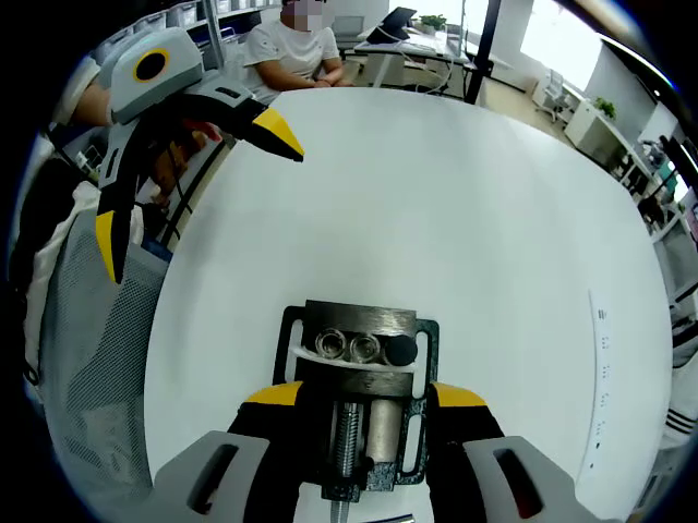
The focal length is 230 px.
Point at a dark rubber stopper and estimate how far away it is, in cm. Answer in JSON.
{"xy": [400, 349], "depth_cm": 13.0}
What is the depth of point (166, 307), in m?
0.202
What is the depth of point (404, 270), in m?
0.220
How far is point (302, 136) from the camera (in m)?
0.313
